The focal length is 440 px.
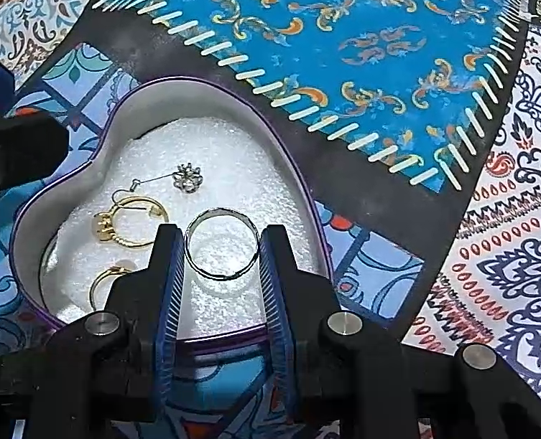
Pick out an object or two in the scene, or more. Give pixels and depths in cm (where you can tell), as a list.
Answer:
- silver flower stud (187, 176): 15.1 cm
- silver ring (222, 252)
- heart-shaped tin (287, 158): 14.8 cm
- patchwork bedspread (337, 1): 21.6 cm

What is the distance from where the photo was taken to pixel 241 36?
19.7cm

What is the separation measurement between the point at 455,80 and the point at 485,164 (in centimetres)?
4.3

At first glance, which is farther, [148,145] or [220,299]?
[148,145]

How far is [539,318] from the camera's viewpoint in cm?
11.9

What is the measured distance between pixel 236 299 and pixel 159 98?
80 mm

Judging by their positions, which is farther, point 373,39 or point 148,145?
point 373,39

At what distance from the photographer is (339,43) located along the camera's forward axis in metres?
0.21

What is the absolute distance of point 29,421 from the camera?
0.185ft

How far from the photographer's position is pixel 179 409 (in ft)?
0.45

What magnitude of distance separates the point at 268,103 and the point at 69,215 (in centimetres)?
9.9

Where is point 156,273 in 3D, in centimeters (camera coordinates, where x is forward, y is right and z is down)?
(10.1, -2.6, 1.3)

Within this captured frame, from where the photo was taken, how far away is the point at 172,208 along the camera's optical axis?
0.486 ft

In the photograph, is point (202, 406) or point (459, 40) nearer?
point (202, 406)

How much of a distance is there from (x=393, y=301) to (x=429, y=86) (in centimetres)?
10.3

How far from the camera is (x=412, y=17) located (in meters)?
0.21

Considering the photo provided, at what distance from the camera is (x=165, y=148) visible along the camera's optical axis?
0.16 meters

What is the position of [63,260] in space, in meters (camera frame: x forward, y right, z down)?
(0.135, -0.067, 0.016)
